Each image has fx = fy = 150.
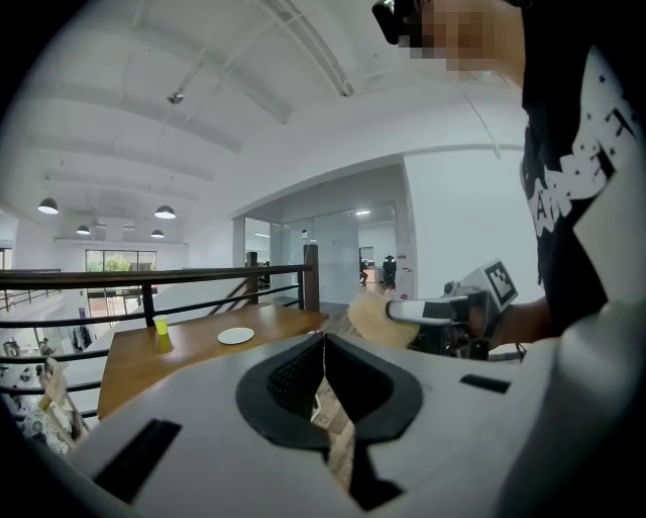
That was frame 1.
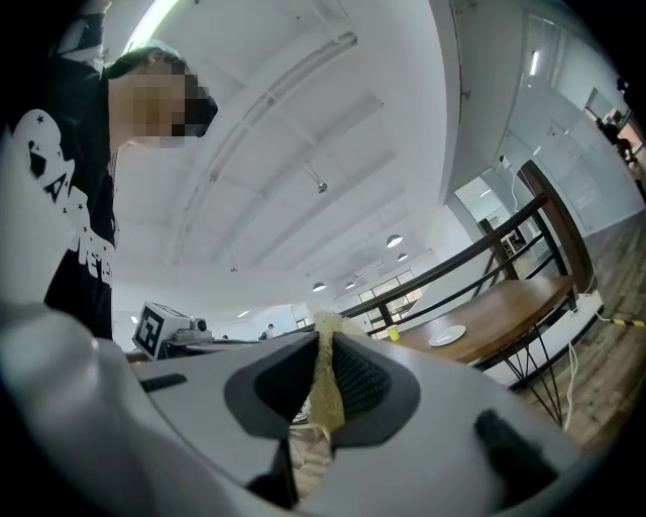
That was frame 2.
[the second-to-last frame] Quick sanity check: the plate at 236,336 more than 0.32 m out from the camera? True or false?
true

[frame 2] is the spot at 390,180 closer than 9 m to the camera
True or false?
true

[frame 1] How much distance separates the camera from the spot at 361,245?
About 4.01 m from the camera.

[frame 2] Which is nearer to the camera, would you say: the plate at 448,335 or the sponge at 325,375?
The nearer one is the sponge.

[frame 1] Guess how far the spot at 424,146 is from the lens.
1.24 m.

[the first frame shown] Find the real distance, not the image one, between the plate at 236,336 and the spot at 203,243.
Approximately 5.12 m.

